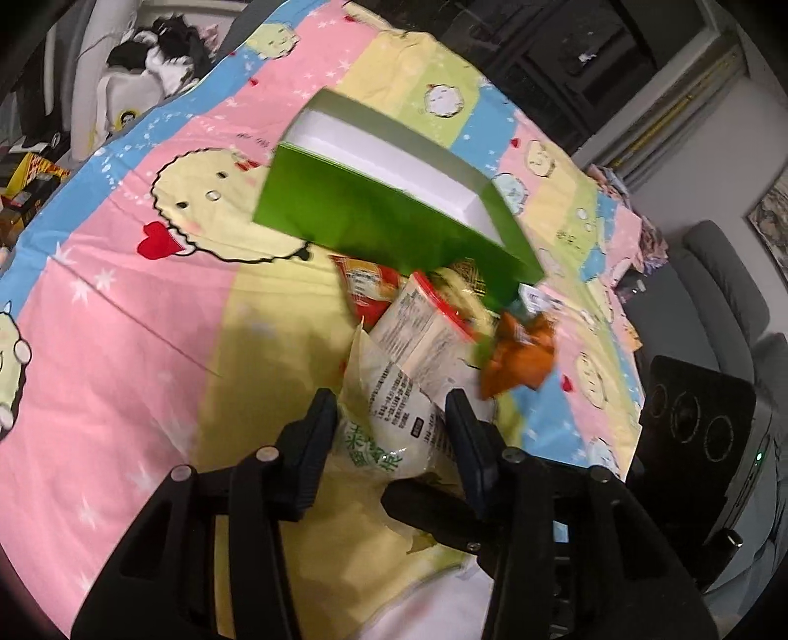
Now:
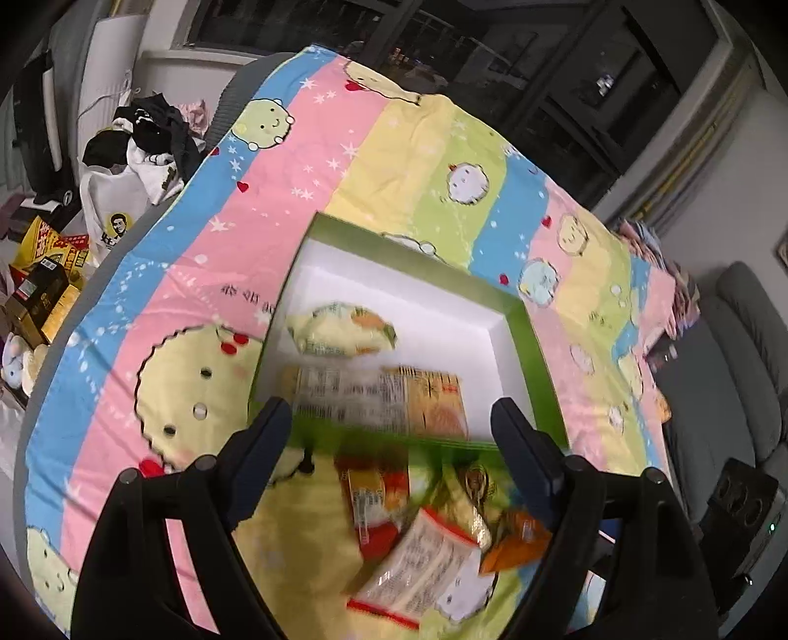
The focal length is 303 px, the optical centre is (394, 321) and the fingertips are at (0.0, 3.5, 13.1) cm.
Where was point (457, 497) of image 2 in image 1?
[449, 279]
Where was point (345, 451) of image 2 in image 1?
[343, 245]
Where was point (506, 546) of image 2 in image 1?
[502, 356]
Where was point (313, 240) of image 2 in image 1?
[315, 111]
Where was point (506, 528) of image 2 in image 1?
[500, 333]
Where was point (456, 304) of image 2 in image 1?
[435, 179]
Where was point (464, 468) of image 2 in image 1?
[451, 262]
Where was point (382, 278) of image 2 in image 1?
[372, 148]
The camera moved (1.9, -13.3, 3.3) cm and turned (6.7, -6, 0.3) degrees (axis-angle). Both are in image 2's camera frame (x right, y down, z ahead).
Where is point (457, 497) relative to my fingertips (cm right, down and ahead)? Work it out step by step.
Same point in image 1: (449, 279)
Lens distortion: too large to triangulate
Depth ≈ 18.7 cm
Right of the camera ≈ 4.5 cm
Down from the camera ≈ 12.6 cm
Offset = (right, down, depth) - fingertips = (4.5, 12.6, 18.7) - (0.0, 3.5, 13.1) = (4.5, 9.1, 5.6) cm
Would the fingertips close on that exact spot? no
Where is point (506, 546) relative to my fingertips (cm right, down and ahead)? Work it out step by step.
Same point in image 1: (502, 356)
Lens distortion: too large to triangulate
Depth ≈ 18.8 cm
Right of the camera ≈ 9.3 cm
Down from the camera ≈ 18.8 cm
Offset = (right, down, depth) - fingertips = (9.3, 18.8, 18.8) - (0.0, 3.5, 13.1) = (9.3, 15.3, 5.7) cm
Would the fingertips close on that exact spot? no
